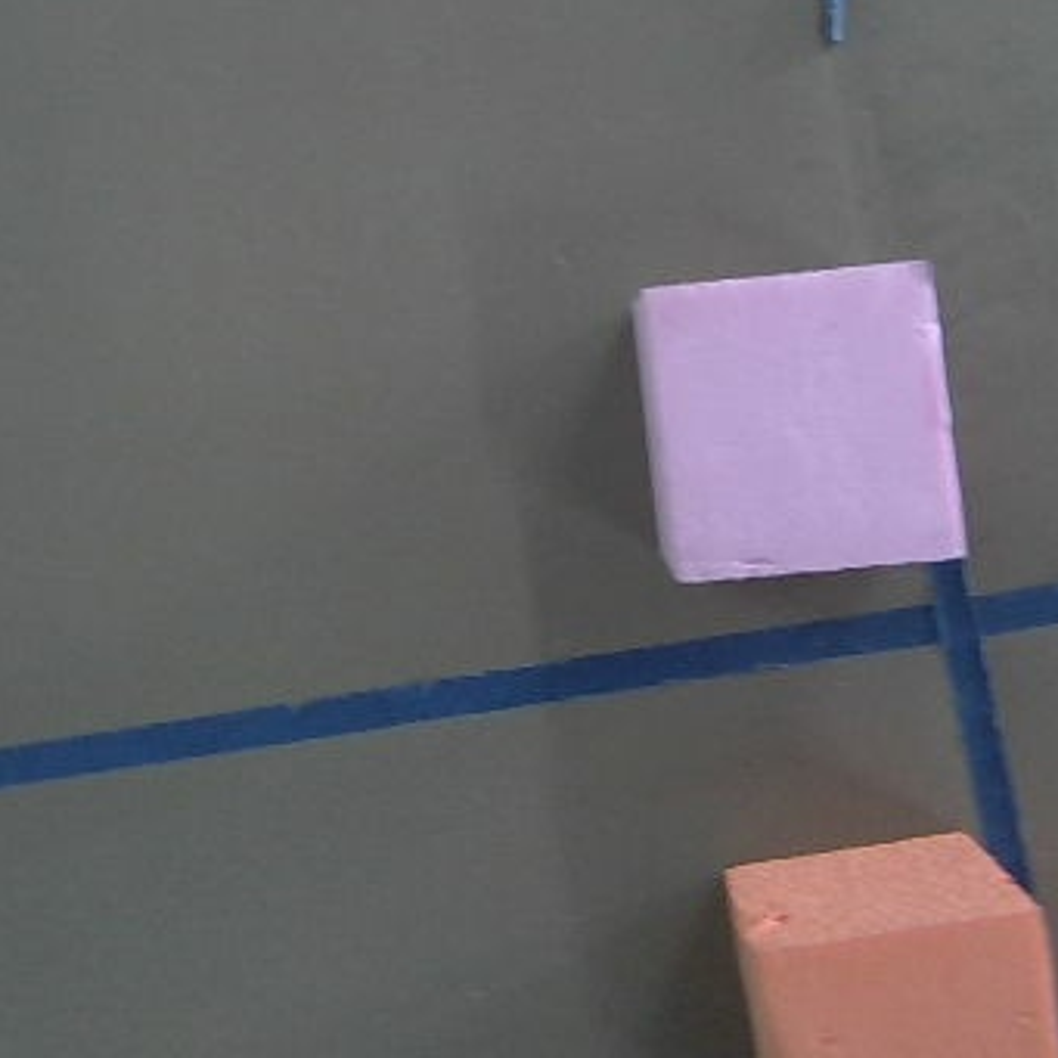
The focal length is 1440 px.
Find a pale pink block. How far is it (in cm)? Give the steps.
Location: (795, 407)
Endpoints: (650, 439), (946, 408)
Size in the image = √((946 − 650)² + (439 − 408)²) = 298 px
True size ≈ 6.2 cm
Distance from the camera = focal length × true size / size in the image = 1440 × 6.2 / 298 = 30.0 cm
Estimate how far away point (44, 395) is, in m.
0.370
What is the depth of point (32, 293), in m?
0.372
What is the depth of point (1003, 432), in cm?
35.6
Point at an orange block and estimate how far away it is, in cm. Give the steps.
Location: (879, 950)
Endpoints: (746, 982), (1047, 939)
Size in the image = √((1047 − 746)² + (982 − 939)²) = 304 px
True size ≈ 6.2 cm
Distance from the camera = focal length × true size / size in the image = 1440 × 6.2 / 304 = 29.4 cm
